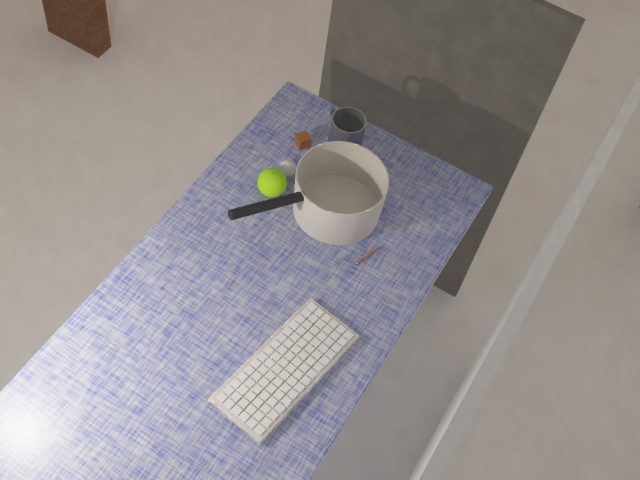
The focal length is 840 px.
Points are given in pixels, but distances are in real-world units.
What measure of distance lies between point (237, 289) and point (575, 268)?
1.522 m

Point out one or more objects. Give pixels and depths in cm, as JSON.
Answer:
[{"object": "pot", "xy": [333, 189], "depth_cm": 190.2}, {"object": "mug", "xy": [347, 123], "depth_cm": 197.0}]

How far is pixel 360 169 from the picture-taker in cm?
188.9

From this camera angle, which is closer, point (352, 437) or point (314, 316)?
point (314, 316)

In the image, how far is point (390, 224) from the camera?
1868 millimetres

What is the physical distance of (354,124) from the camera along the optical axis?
196.5 cm

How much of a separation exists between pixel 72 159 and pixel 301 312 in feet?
4.920

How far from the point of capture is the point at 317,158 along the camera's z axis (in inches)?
73.20

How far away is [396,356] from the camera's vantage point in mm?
2589

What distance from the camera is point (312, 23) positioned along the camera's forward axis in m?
3.401

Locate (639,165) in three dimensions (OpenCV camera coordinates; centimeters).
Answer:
(119.6, -27.9, 314.7)

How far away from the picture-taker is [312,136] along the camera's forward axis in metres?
1.990

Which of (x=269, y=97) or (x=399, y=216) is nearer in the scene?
(x=399, y=216)

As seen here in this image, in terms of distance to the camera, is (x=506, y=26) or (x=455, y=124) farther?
(x=455, y=124)

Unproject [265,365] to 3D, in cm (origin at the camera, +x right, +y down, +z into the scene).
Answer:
(-10.6, 24.3, 162.8)

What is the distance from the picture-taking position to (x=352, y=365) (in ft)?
5.456

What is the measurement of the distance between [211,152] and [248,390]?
1.516 m

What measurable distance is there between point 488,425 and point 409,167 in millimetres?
936
